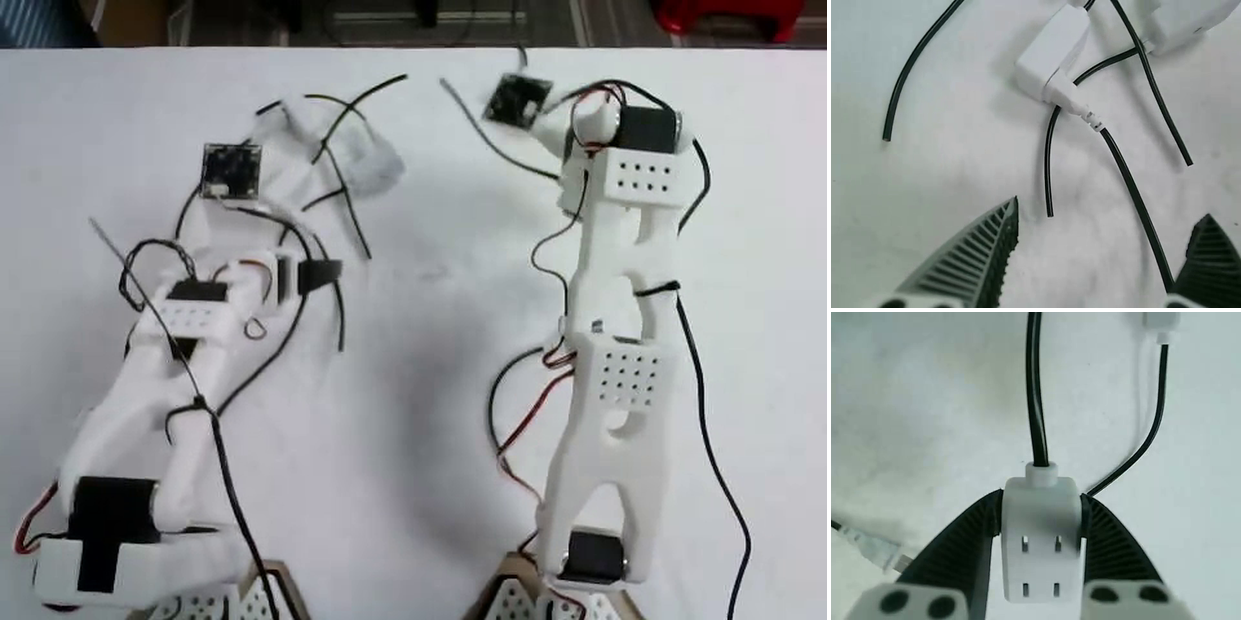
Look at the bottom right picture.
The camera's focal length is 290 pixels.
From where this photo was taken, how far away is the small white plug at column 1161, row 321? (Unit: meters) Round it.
0.19
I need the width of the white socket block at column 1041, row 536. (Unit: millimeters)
32
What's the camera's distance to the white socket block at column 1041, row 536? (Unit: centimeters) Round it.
12
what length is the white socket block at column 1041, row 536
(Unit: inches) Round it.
2
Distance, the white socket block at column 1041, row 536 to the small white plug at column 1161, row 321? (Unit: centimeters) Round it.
16
